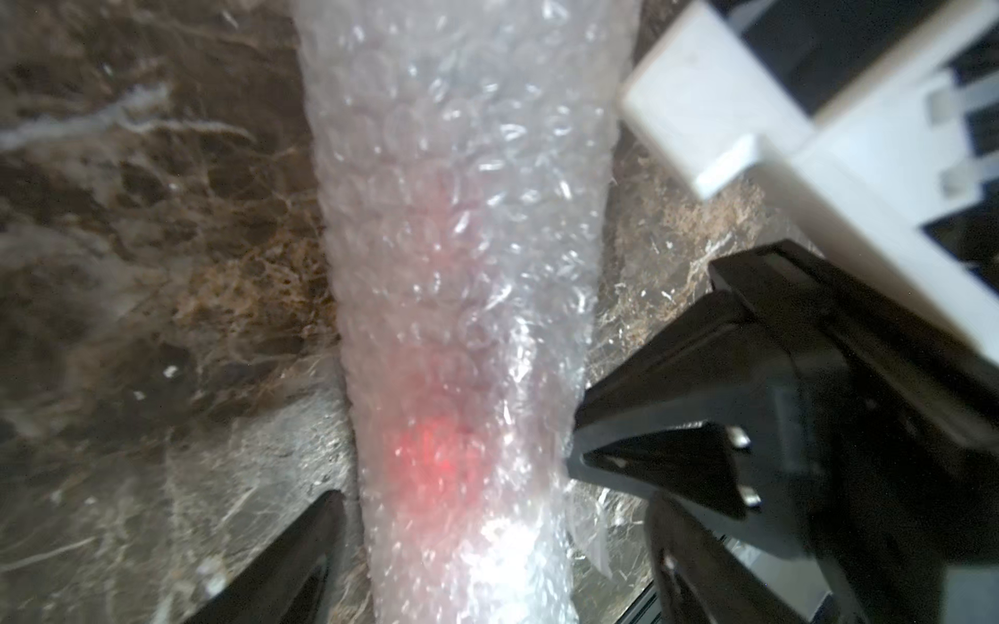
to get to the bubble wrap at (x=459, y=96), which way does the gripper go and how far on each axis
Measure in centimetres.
0.8cm left, then 9.3cm up, then 2.5cm forward
